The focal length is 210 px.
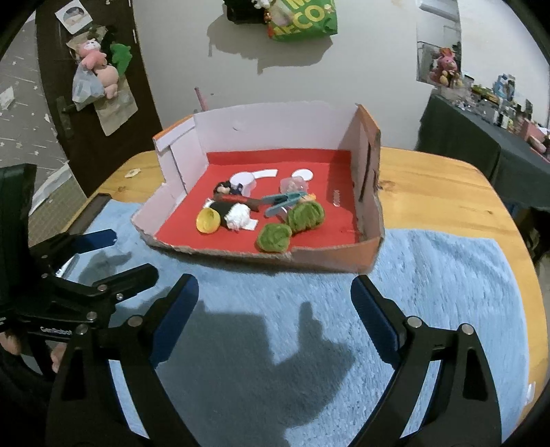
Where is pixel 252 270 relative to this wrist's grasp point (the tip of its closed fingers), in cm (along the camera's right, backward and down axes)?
(-2.2, -8.0, 1.5)

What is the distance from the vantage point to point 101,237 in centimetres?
17.6

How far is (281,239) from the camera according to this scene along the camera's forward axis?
8.09 inches

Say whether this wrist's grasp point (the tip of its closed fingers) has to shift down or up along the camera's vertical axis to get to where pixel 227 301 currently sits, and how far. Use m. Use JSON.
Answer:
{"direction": "down", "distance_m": 0.042}

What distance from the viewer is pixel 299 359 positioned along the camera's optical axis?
14.4 centimetres

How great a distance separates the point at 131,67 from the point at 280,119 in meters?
1.444

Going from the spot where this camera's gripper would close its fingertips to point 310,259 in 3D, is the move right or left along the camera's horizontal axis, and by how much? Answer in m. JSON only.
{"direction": "right", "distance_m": 0.030}

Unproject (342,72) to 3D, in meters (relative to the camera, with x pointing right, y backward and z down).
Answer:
(0.363, -0.879, -0.772)

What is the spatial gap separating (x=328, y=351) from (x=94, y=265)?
0.335m

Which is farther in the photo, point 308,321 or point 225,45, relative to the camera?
point 225,45

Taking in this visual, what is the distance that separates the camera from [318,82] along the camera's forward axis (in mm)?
961

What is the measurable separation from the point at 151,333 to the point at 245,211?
196mm

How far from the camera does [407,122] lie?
950 millimetres

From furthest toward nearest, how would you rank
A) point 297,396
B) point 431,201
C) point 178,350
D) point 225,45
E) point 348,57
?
point 225,45
point 348,57
point 431,201
point 178,350
point 297,396

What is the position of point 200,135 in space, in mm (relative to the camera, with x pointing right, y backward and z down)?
(-130, -346, -149)

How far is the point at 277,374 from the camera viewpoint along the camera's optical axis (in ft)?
0.448

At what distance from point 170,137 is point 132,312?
243 mm

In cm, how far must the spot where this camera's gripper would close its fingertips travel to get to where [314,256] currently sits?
4.9

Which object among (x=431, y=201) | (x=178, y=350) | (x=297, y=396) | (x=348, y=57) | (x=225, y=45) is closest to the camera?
(x=297, y=396)

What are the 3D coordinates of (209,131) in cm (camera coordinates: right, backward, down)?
(-11.2, -33.9, -15.4)

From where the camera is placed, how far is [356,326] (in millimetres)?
156

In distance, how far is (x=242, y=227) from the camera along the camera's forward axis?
0.832ft

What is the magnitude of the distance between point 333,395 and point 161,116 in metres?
1.777

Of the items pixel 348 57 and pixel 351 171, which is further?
pixel 348 57

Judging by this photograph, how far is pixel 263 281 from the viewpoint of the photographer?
0.657 ft

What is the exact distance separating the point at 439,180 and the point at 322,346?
344 mm
